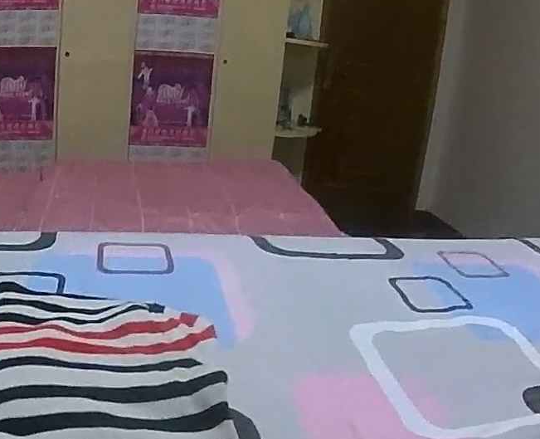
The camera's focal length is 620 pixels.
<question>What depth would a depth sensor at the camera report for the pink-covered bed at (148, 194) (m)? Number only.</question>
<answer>2.06</answer>
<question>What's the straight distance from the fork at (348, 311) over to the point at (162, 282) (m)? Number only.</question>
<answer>Not in this picture.</answer>
